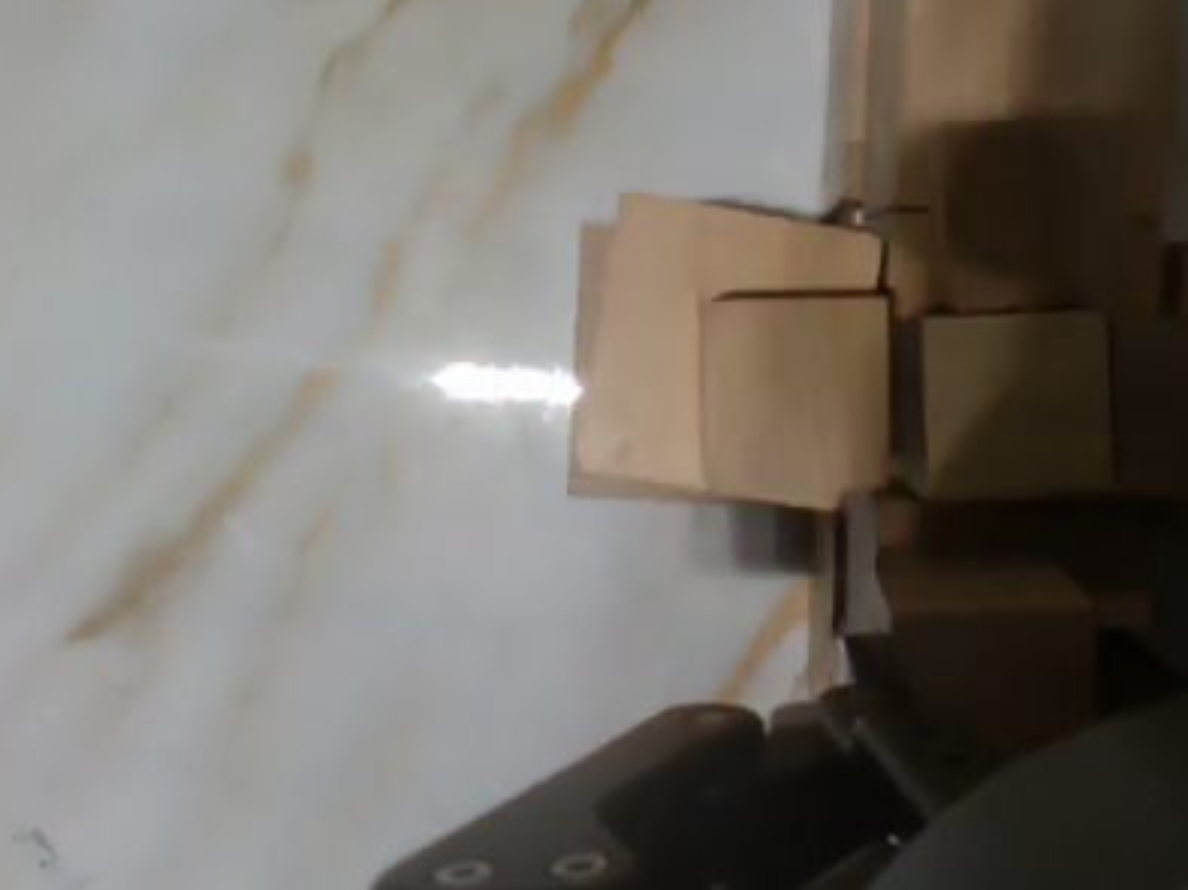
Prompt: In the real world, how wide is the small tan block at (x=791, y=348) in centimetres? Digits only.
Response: 3.2

